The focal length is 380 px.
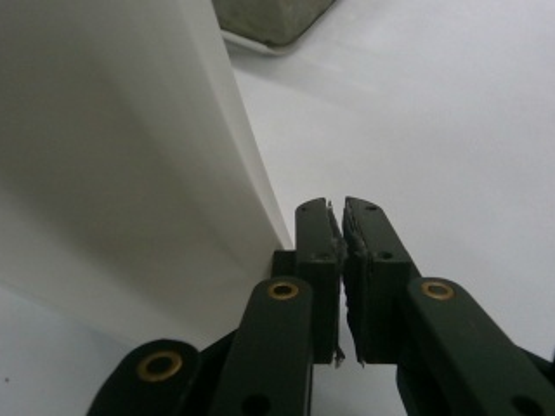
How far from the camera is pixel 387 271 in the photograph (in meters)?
0.07

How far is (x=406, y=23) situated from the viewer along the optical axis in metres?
0.20

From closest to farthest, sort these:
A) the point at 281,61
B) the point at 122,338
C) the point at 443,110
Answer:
the point at 122,338 → the point at 443,110 → the point at 281,61

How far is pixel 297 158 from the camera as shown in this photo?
16.9 centimetres

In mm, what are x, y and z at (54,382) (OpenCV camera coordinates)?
(-79, 62, 139)

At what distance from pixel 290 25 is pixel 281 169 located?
8.0 centimetres

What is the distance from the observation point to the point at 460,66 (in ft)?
0.59

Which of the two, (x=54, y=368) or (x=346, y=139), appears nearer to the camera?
(x=54, y=368)

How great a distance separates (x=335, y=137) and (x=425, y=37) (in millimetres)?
81

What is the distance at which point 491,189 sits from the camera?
5.72 inches

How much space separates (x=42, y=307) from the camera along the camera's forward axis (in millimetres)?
155

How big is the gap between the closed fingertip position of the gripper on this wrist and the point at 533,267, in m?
0.08

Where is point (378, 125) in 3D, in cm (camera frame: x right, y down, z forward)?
(4.7, -3.8, 17.1)

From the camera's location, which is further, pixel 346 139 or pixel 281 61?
pixel 281 61

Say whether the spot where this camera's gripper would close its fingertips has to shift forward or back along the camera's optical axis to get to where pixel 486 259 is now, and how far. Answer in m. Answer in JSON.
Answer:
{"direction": "forward", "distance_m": 0.021}

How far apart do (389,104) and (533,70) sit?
0.07 meters

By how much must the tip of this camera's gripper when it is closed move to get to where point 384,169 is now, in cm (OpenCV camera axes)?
(2.9, -2.3, 4.7)

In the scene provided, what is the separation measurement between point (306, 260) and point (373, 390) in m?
0.07

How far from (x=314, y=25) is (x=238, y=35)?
0.143 feet

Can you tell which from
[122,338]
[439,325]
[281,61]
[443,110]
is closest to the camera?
[439,325]

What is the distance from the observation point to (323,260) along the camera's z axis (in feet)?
0.25

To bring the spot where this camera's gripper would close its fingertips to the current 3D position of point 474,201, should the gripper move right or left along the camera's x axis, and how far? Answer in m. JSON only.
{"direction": "right", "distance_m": 0.062}

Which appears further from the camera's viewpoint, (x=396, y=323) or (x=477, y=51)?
(x=477, y=51)

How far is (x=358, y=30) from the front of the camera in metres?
0.20

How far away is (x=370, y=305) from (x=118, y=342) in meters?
0.11

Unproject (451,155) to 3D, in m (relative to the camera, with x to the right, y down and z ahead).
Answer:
(0.075, -0.023, 0.156)

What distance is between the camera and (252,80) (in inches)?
7.84
